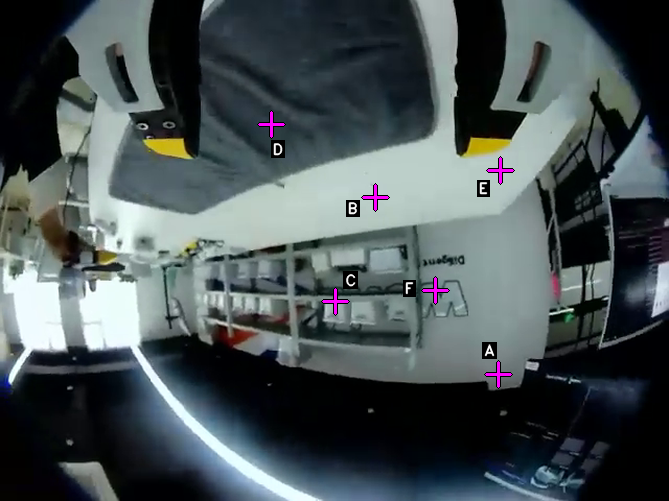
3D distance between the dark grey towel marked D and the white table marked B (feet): 1.4
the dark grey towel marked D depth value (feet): 0.9
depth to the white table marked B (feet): 2.1
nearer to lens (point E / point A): point E
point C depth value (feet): 8.3
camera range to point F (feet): 8.3
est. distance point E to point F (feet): 7.9
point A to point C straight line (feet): 7.8
